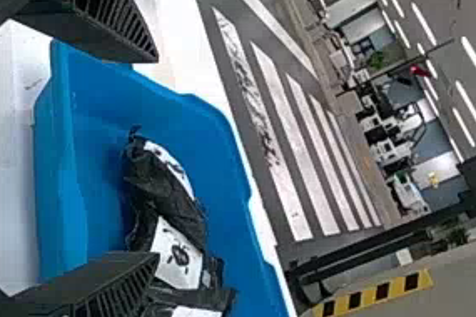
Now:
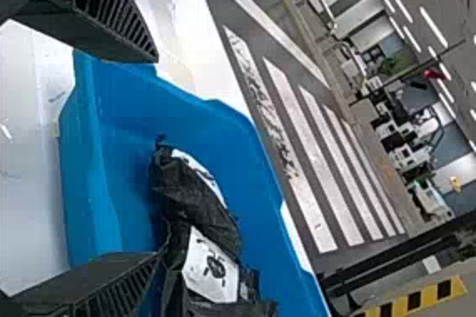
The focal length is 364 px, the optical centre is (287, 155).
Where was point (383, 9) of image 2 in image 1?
[376, 1]
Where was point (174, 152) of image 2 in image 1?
[147, 144]
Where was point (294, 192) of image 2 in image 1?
[274, 180]
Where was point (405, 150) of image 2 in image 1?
[387, 145]
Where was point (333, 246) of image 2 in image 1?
[308, 234]
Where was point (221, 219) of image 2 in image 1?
[188, 210]
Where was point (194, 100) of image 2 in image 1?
[168, 94]
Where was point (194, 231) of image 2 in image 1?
[161, 220]
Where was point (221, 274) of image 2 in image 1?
[184, 262]
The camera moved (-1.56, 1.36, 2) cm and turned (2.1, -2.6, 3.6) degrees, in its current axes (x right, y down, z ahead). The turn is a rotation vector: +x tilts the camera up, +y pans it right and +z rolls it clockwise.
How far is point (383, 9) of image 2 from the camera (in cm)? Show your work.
Same point in image 1: (376, 1)
Lens distortion: small
Corrected for the turn = (376, 1) rotated by (-2.1, 2.6, -3.6) degrees = (383, 9)
Disparity in x = 383 - 383 = 0 px, too small to triangulate
Depth by eye ≈ 874.4 cm
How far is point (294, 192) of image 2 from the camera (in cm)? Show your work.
Same point in image 1: (274, 180)
Lens distortion: small
Corrected for the turn = (274, 180) rotated by (-2.1, 2.6, -3.6) degrees = (293, 194)
Disparity in y = 194 - 192 = 2 px, too small to triangulate
Depth by eye ≈ 282.3 cm
